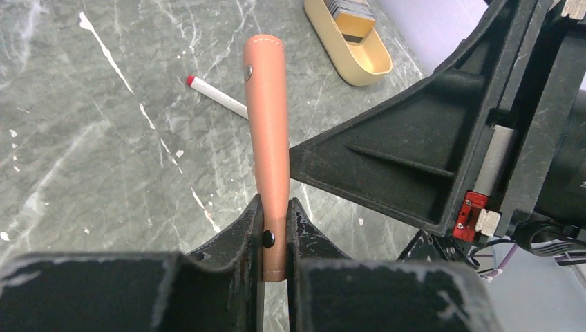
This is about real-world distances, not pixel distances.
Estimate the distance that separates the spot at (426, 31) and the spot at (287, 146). Around 71.6 cm.
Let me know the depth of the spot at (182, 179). Close to 29.6 cm.
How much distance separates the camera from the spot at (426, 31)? Roughly 69.0 cm.
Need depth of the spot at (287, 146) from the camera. Close to 12.6 cm.
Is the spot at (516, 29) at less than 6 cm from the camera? No.
